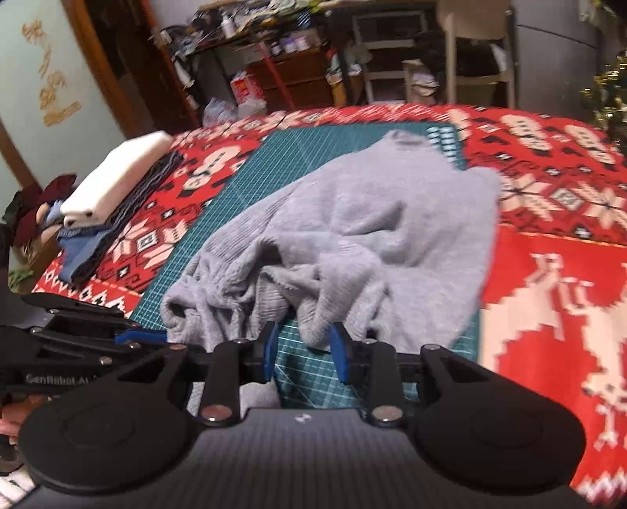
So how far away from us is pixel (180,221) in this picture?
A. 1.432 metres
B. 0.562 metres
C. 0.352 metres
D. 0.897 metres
C

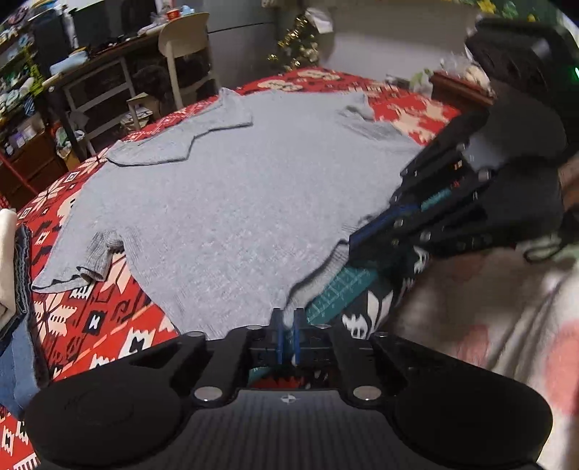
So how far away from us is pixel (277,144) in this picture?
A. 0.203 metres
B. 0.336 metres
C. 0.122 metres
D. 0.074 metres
B

